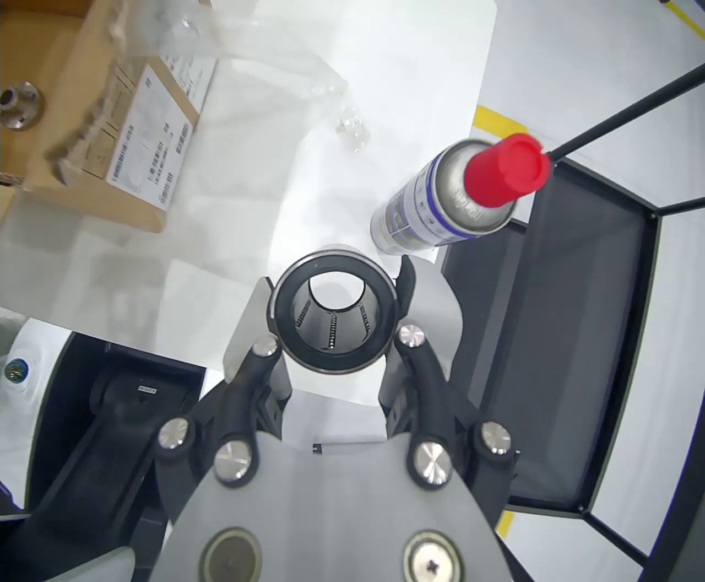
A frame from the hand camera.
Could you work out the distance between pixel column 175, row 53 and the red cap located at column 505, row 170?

28.8 centimetres

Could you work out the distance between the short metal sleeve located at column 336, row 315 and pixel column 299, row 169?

23.3 centimetres

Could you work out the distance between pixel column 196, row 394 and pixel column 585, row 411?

93.9 centimetres

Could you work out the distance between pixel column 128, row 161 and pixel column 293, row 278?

21.1 centimetres

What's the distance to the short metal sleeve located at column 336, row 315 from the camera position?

13.6 centimetres

